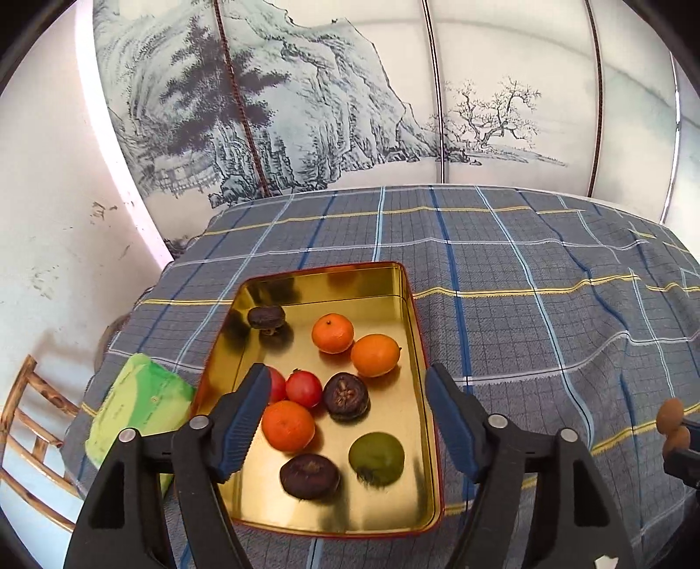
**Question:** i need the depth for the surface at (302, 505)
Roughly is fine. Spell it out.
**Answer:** Fifteen centimetres

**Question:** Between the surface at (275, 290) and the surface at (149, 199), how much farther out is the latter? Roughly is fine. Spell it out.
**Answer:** Forty-two centimetres

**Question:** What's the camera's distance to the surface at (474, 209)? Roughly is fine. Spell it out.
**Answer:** Forty-three centimetres

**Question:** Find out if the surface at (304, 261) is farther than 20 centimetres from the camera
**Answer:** Yes

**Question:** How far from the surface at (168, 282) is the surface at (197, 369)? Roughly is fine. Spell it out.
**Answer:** Twenty-four centimetres

